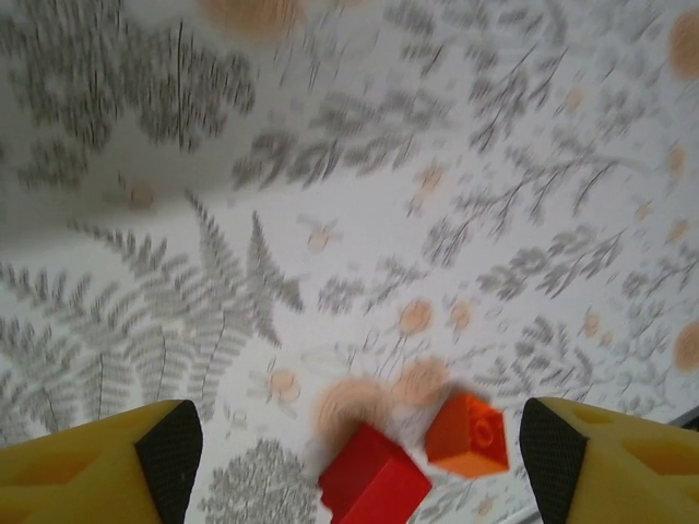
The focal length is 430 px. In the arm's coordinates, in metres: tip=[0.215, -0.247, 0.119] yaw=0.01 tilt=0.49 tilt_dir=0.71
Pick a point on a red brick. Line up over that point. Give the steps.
Red brick: pixel (371, 480)
Going straight down, the gripper lands at: (271, 309)
Gap right in the picture ≈ 0.035 m
Gap up in the picture ≈ -0.076 m
Picture right, in the arm's axes = (cos(yaw), sin(yaw)) = (cos(0.01), sin(0.01)) = (1.000, 0.010)
Picture up, in the arm's axes = (-sin(yaw), cos(yaw)) = (-0.010, 1.000)
Move = gap right · picture right + gap up · picture up = 0.035 · (1.000, 0.010) + (-0.076) · (-0.010, 1.000) = (0.036, -0.076) m
Goal = tip + move = (0.215, -0.247) + (0.036, -0.076) = (0.251, -0.323) m
Distance to move = √(0.036² + (-0.076)²) = 0.084 m
Lined up to begin with (within 0.02 m)? 0.084 ≥ 0.02, so no
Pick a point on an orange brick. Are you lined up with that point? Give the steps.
Orange brick: pixel (469, 436)
Going straight down, the gripper lands at: (271, 309)
Gap right in the picture ≈ 0.090 m
Gap up in the picture ≈ -0.070 m
Picture right, in the arm's axes = (cos(yaw), sin(yaw)) = (cos(0.01), sin(0.01)) = (1.000, 0.010)
Picture up, in the arm's axes = (-sin(yaw), cos(yaw)) = (-0.010, 1.000)
Move = gap right · picture right + gap up · picture up = 0.090 · (1.000, 0.010) + (-0.070) · (-0.010, 1.000) = (0.091, -0.069) m
Goal = tip + move = (0.215, -0.247) + (0.091, -0.069) = (0.306, -0.316) m
Distance to move = √(0.091² + (-0.069)²) = 0.114 m
Lined up (within 0.02 m)? 0.114 ≥ 0.02, so no
